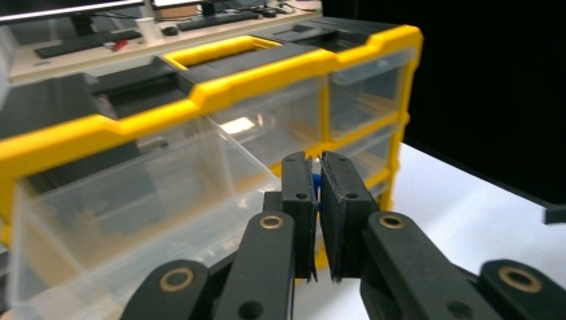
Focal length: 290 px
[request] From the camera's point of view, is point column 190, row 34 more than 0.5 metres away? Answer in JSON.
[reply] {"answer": true}
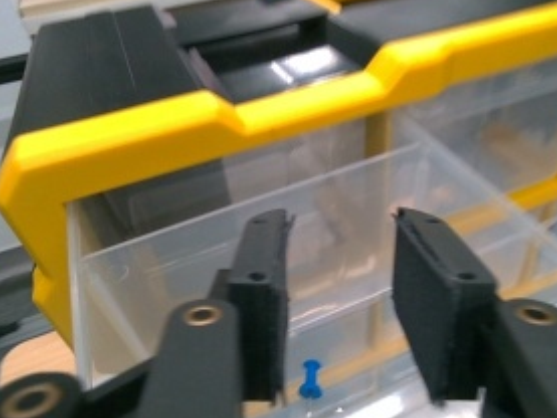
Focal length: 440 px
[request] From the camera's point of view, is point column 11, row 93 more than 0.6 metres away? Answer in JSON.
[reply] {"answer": true}
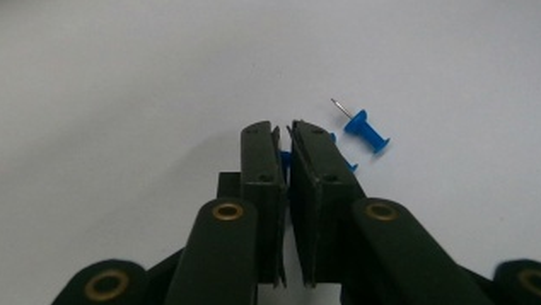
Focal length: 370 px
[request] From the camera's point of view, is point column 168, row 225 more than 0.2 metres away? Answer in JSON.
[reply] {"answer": false}
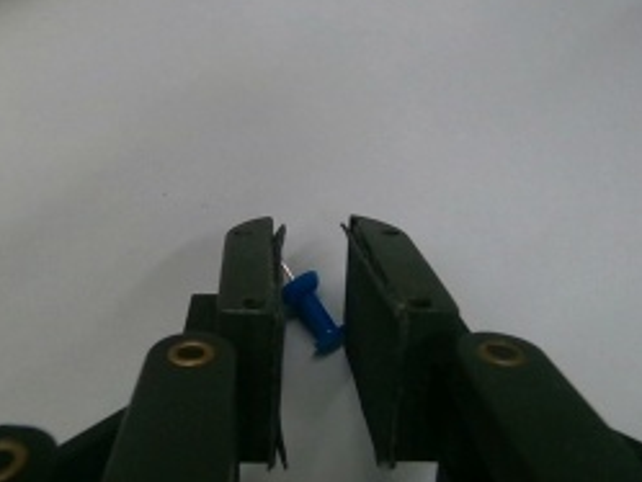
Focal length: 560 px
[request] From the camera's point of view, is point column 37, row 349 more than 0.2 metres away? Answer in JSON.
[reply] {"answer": false}
